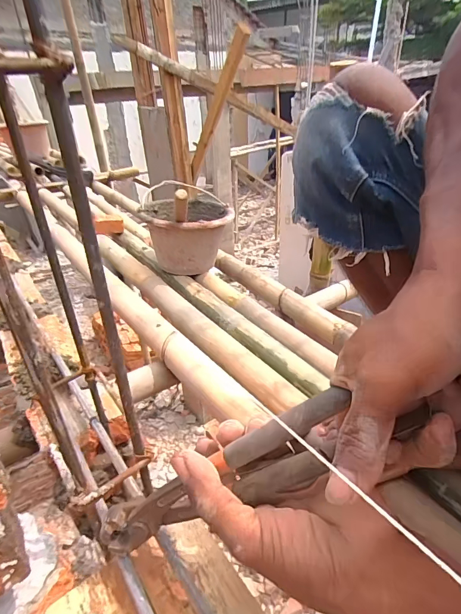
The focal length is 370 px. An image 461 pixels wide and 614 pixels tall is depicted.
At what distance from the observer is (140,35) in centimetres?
197.1

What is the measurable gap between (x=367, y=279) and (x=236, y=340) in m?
0.39

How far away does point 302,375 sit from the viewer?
642mm

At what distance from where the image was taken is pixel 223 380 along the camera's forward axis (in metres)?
0.62

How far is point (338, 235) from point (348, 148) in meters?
0.09

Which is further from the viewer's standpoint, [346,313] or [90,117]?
[90,117]

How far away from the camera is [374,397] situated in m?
0.18

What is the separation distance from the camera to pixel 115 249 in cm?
108.0

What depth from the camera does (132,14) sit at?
6.215 feet

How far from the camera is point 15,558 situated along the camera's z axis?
203mm

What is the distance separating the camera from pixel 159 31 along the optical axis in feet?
6.30

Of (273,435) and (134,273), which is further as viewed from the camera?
(134,273)

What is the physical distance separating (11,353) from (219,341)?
0.36 m

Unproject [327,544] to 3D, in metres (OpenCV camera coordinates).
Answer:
(0.051, 0.126, 0.193)

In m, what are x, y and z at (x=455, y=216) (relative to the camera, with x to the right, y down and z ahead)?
(0.130, -0.052, 0.211)

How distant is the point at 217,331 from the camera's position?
0.76 metres

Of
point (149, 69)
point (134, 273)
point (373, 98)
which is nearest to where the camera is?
point (373, 98)

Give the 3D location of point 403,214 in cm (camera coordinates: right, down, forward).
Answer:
(16.0, -8.6, 33.8)

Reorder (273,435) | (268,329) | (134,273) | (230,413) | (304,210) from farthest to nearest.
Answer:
(134,273) > (268,329) > (230,413) > (304,210) > (273,435)

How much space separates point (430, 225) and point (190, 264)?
29.66 inches

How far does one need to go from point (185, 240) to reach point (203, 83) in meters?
1.41

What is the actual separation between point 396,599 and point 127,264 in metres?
0.94

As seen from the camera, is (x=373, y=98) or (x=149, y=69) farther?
(x=149, y=69)
